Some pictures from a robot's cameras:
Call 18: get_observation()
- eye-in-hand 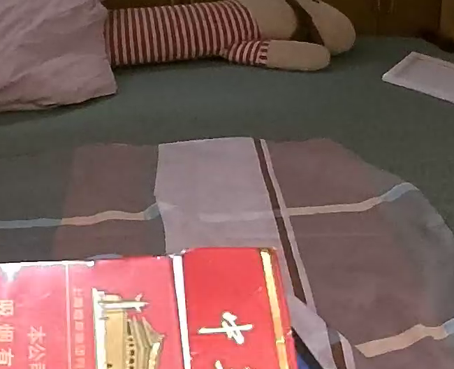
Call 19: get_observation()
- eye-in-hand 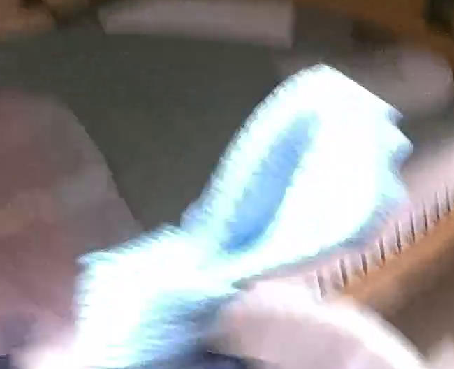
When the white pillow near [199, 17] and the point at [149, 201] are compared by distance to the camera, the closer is the point at [149, 201].
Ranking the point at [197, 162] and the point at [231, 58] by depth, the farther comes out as the point at [231, 58].
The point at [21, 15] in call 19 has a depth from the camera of 1.02 meters.
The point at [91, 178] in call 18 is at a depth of 0.57 meters.
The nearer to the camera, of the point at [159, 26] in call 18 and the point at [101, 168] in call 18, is the point at [101, 168] in call 18.
